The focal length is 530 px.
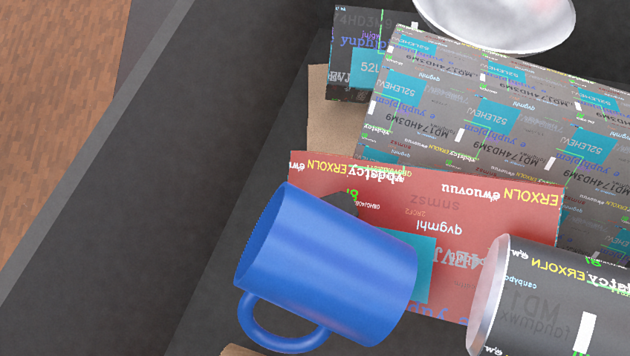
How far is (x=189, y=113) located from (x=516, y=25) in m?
0.28

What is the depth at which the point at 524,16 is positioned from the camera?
444 mm

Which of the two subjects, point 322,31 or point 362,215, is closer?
point 362,215

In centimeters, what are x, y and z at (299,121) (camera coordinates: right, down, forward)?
(-1.7, -6.3, 58.9)

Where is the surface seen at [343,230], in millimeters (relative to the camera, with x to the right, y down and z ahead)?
(17, 30, 310)

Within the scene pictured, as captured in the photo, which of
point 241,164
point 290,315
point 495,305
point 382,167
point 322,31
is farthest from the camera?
point 322,31

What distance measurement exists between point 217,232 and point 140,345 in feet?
0.42

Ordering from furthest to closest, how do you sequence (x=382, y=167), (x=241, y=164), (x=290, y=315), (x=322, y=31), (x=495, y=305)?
(x=322, y=31) → (x=241, y=164) → (x=290, y=315) → (x=382, y=167) → (x=495, y=305)

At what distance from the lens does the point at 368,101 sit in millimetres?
519

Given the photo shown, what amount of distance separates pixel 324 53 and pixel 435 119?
0.31m

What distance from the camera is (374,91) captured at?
356 mm

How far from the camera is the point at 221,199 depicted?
0.51m

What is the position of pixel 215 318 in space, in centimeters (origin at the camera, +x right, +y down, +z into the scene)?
(-9.2, 12.9, 49.0)

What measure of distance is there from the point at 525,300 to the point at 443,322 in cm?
20.6

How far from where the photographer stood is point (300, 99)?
0.60 m

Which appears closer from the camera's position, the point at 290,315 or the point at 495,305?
the point at 495,305

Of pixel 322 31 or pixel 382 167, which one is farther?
pixel 322 31

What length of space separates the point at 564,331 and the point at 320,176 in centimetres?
19.1

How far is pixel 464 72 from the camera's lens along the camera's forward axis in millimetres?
342

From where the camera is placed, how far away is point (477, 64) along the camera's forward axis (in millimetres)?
355

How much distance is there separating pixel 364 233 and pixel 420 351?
0.19 meters

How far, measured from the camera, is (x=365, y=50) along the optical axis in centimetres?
45.8

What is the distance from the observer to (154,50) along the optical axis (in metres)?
0.36
